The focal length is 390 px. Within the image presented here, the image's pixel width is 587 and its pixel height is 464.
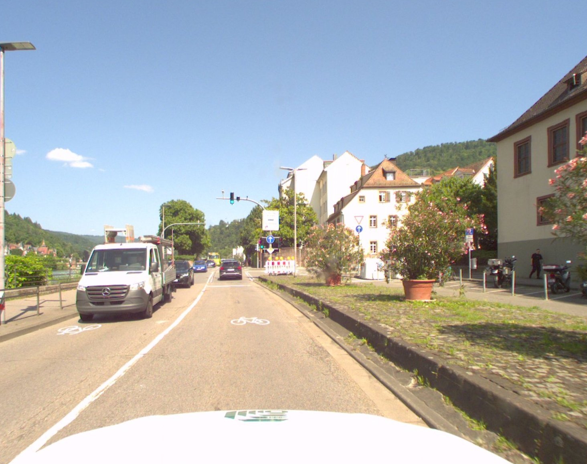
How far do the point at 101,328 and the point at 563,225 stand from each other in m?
9.02

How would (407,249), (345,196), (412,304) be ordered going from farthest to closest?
1. (345,196)
2. (407,249)
3. (412,304)

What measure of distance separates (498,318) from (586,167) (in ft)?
11.1

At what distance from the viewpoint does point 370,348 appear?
242 inches

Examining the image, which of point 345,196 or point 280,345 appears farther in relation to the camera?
point 345,196

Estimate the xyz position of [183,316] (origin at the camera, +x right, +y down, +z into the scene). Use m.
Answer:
(-3.13, 2.36, 10.56)

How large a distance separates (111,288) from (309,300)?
5.90 metres

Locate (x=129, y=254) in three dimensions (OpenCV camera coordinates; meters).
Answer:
(-5.68, 0.74, 12.79)

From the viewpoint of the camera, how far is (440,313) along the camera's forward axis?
7590 mm

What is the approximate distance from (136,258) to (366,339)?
880cm

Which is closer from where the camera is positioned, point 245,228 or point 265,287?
point 265,287

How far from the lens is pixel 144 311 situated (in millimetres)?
10645

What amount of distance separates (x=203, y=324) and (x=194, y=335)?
1.53 m

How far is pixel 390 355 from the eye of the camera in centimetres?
555

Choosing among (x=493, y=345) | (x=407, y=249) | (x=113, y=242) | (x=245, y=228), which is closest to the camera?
(x=493, y=345)

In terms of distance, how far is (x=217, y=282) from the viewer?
27157mm

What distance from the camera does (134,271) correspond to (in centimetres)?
1078

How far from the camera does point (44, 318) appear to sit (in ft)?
32.2

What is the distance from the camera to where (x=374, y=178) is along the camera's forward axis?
50.9 m

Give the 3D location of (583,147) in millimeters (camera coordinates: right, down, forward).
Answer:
(3192, -907, 4823)

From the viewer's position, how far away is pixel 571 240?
4805 mm

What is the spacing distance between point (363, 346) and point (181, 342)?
11.3 ft
